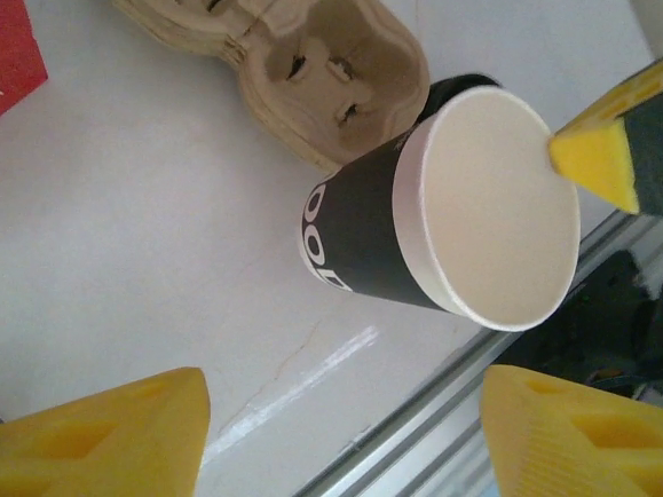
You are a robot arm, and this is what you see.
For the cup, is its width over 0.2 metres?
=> No
